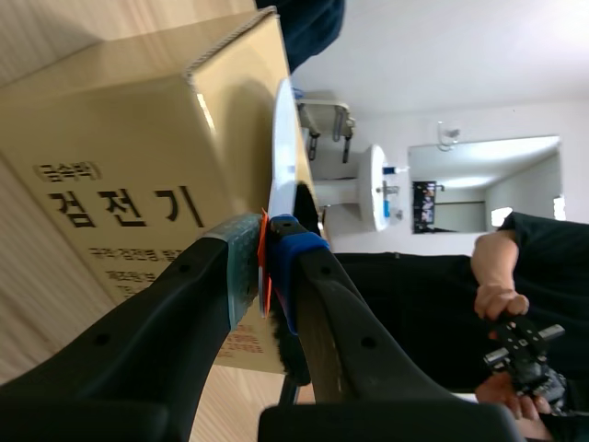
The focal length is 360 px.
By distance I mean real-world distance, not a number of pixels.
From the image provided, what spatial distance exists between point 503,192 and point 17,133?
3239mm

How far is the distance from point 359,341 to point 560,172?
2.687 m

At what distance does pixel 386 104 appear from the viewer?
7.497 feet

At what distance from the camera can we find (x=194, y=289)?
8.2cm

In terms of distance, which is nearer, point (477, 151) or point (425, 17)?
point (425, 17)

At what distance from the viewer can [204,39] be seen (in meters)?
0.144

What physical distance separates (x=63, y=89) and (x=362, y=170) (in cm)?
217.8

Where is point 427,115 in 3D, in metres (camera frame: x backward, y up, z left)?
(-2.448, 0.704, -0.867)

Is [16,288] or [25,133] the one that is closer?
[25,133]

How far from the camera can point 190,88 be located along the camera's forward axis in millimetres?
111

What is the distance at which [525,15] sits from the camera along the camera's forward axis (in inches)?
54.27

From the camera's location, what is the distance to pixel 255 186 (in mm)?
152

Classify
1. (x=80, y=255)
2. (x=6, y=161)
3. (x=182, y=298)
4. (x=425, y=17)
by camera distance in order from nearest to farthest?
1. (x=182, y=298)
2. (x=6, y=161)
3. (x=80, y=255)
4. (x=425, y=17)

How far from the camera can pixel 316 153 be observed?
267.3 cm

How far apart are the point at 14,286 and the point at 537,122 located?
8.827ft

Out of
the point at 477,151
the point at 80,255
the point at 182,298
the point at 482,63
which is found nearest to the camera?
the point at 182,298

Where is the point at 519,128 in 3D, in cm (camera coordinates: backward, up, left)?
(-226.2, 57.3, -139.1)

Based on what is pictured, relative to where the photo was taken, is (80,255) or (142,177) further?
(80,255)

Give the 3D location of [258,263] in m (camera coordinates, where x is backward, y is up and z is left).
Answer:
(-0.120, -0.015, 0.014)

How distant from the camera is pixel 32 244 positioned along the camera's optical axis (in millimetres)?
173

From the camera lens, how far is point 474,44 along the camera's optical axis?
5.204 feet

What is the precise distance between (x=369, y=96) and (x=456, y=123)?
0.672 metres

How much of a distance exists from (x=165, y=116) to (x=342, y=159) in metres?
2.547
